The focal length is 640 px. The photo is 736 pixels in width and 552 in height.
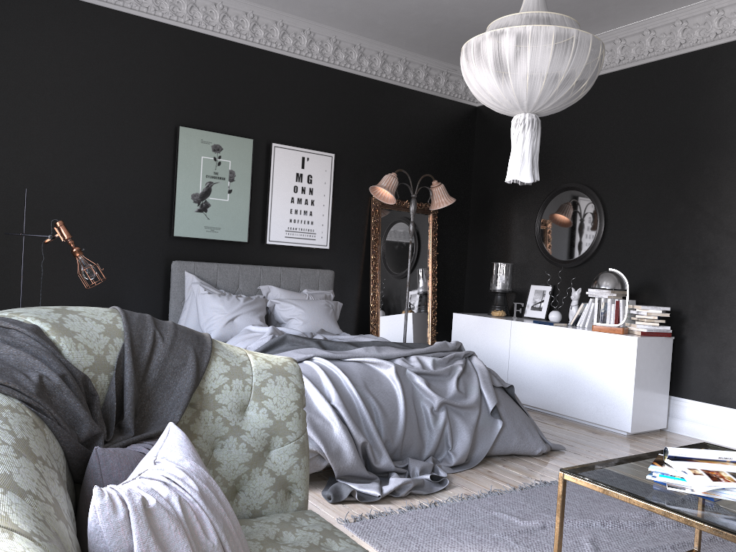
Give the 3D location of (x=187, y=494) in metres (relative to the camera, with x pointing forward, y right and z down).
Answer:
(1.33, -0.38, 0.43)

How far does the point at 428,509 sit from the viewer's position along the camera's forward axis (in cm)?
355

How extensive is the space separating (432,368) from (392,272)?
9.66 feet

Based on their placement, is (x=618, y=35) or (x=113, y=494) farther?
(x=618, y=35)

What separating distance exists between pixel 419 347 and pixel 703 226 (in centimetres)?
285

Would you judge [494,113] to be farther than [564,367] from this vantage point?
Yes

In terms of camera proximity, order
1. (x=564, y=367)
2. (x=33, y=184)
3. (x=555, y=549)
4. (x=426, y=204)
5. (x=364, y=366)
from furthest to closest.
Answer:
(x=426, y=204) > (x=564, y=367) > (x=33, y=184) > (x=364, y=366) > (x=555, y=549)

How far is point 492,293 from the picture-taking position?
7897mm

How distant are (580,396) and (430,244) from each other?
2707 mm

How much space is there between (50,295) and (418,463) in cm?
361

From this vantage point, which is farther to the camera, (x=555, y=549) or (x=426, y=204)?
(x=426, y=204)

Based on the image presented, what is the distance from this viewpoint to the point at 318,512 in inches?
135

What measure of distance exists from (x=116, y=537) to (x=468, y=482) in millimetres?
3223

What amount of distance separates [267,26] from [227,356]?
5162 millimetres

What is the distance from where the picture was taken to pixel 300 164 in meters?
6.82

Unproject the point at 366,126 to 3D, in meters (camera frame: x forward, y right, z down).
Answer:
(7.32, -0.02, -1.87)

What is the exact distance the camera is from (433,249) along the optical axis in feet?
25.8

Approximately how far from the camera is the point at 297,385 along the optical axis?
2409mm

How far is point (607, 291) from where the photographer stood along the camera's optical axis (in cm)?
615

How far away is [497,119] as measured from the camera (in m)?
7.94

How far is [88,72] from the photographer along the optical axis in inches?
223

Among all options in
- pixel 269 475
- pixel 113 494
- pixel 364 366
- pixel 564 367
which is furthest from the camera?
pixel 564 367

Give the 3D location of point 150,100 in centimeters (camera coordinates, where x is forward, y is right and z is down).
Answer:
(597, -204, -176)
